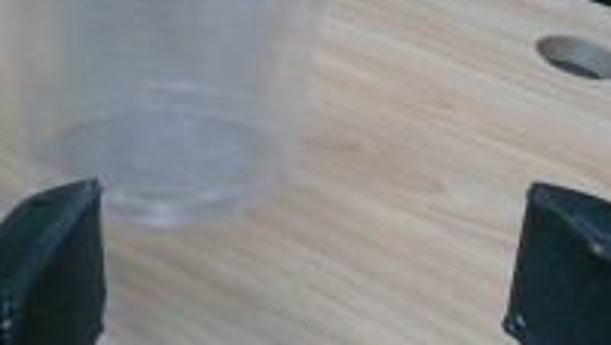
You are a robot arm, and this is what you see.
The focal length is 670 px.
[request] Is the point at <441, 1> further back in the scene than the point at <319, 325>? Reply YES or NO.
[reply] YES
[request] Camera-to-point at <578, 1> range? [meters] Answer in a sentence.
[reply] In camera coordinates, the point at <578, 1> has a depth of 0.465 meters.
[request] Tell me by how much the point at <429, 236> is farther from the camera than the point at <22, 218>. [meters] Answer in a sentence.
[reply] The distance from the camera to the point at <429, 236> minus the distance to the point at <22, 218> comes out to 0.184 meters.
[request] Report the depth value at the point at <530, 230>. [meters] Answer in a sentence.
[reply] The estimated depth of the point at <530, 230> from the camera is 0.101 meters.
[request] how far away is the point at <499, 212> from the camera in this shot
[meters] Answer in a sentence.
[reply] In camera coordinates, the point at <499, 212> has a depth of 0.286 meters.
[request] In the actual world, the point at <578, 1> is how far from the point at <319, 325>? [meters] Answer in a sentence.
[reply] Measured in 3D, the distance from the point at <578, 1> to the point at <319, 325> is 0.340 meters.
